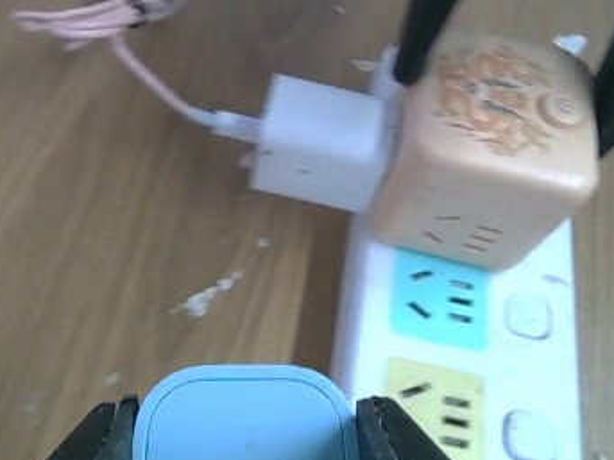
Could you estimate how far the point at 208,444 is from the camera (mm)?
85 mm or so.

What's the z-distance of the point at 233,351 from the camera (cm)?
I'd estimate 25.7 cm.

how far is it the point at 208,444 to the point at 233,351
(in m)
I'd say 0.174 m.

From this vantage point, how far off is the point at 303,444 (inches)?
Maybe 3.4 in.

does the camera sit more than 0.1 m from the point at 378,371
yes

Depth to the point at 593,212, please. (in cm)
About 31.5 cm from the camera.

